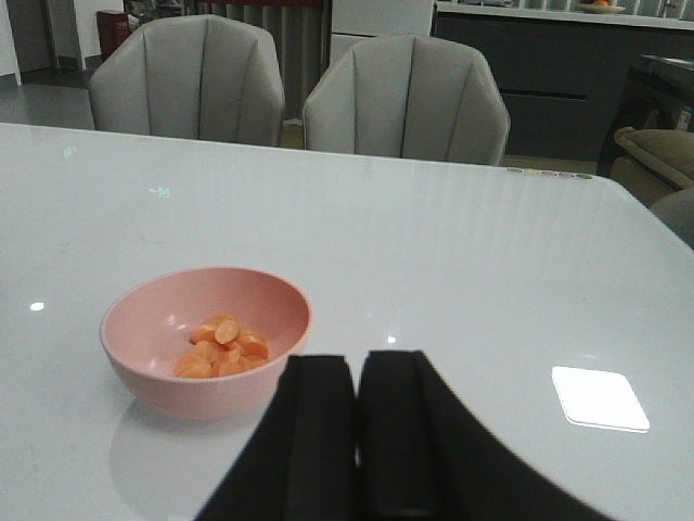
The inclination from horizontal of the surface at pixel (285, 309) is 68 deg.
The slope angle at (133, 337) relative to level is 64 deg.
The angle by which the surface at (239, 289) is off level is 59 deg.
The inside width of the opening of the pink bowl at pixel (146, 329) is 12.7 centimeters.
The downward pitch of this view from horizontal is 28 deg.
